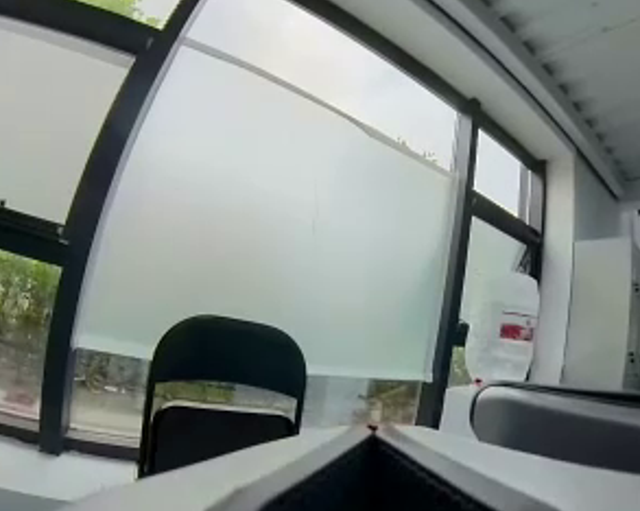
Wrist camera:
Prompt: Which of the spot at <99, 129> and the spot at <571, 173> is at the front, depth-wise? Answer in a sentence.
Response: The spot at <99, 129> is closer to the camera.

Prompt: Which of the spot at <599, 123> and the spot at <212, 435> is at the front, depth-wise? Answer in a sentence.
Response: The spot at <212, 435> is closer to the camera.

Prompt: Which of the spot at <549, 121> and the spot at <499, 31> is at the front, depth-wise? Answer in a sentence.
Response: The spot at <499, 31> is closer to the camera.

